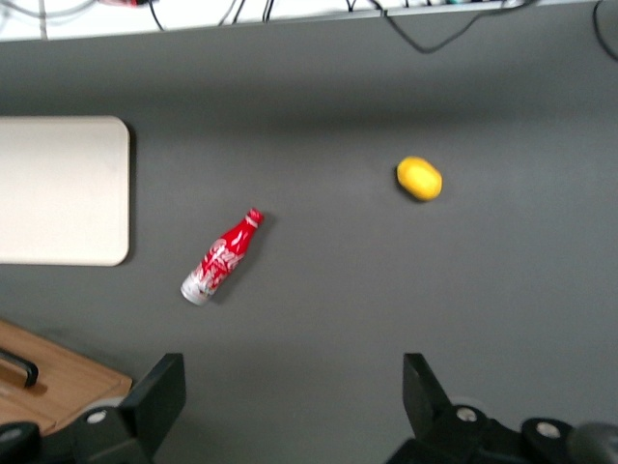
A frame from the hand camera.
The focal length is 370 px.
the spot at x=44, y=291 z-depth (m) = 0.68
the spot at x=357, y=75 distance from the spot at x=57, y=304 (m) = 0.68
camera depth of the spot at x=57, y=304 (m) = 0.68
